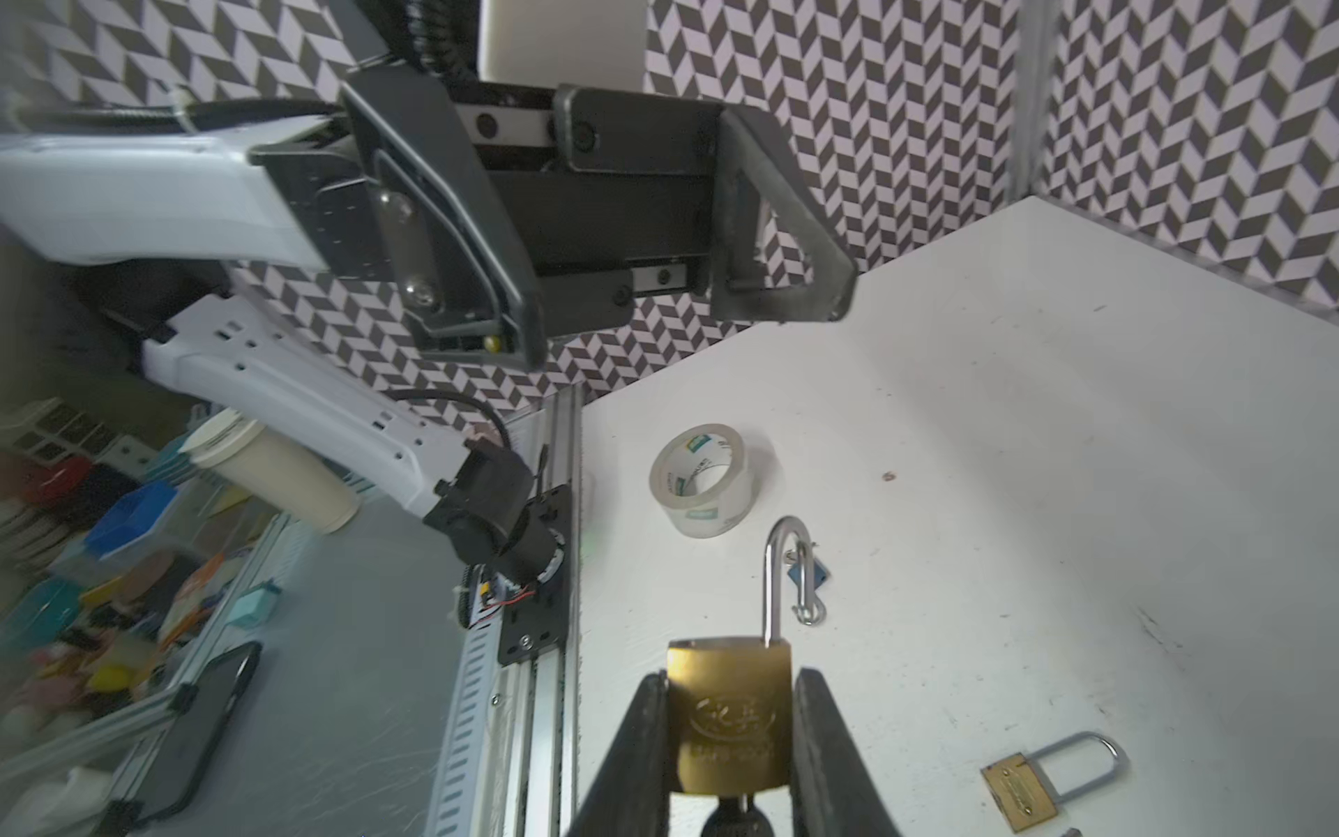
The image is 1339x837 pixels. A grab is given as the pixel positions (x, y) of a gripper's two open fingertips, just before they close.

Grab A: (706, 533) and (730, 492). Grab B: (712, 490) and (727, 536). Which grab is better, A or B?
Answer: B

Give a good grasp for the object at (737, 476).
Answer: [[645, 525], [695, 484]]

